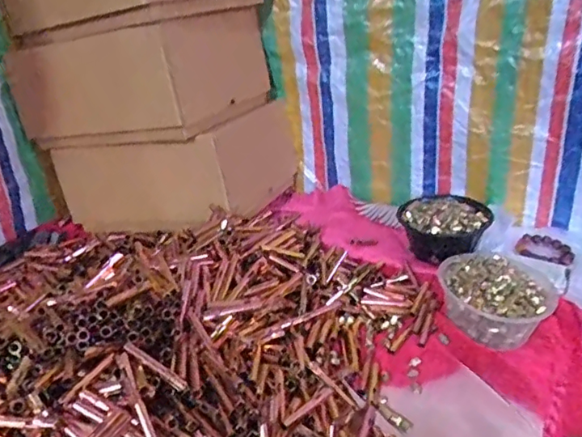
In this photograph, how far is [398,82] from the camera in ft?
3.342

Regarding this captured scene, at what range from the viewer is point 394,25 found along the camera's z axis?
96.8 cm

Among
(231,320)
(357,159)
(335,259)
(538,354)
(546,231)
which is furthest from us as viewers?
(357,159)

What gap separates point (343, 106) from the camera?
109.0 centimetres

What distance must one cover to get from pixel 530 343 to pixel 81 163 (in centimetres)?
89.3

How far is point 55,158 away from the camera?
1.111 m

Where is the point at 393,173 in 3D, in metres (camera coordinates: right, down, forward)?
(0.226, -0.099, 1.180)

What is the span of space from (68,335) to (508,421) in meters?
0.527

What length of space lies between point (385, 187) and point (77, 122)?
667 mm

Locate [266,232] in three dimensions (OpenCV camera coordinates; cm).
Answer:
(-4.1, 2.3, 88.2)

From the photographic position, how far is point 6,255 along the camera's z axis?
109.9cm

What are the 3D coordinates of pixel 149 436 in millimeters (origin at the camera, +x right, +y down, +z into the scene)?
(-144, 222, 543)

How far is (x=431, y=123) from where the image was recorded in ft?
3.376

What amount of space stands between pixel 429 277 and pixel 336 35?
0.490 meters

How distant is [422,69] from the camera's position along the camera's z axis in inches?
38.29

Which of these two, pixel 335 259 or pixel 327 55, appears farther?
pixel 327 55

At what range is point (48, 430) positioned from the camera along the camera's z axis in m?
0.514

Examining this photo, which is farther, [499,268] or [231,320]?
[499,268]

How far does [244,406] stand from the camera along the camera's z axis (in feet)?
1.921

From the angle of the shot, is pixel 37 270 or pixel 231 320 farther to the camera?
pixel 37 270

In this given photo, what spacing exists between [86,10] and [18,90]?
0.260 meters

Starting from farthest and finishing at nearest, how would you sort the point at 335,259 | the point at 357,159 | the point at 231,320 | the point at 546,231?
the point at 357,159, the point at 546,231, the point at 335,259, the point at 231,320

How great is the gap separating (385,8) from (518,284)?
0.533 meters
